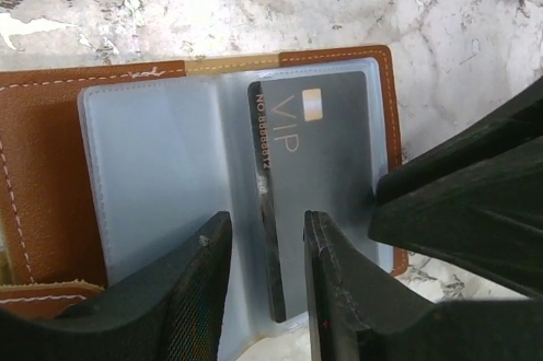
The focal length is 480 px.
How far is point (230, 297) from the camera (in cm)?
14.8
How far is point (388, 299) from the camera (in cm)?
7.9
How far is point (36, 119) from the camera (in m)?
0.117
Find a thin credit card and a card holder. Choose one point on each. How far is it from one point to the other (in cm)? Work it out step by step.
Thin credit card: at (310, 111), depth ~ 16.2 cm
Card holder: at (168, 128), depth ~ 12.6 cm
Offset in the image plane ~ 4.0 cm
Depth offset = 16.2 - 12.6 = 3.6 cm
Straight-line distance = sqrt(offset in the image plane**2 + depth offset**2) = sqrt(4.0**2 + 3.6**2) = 5.4 cm
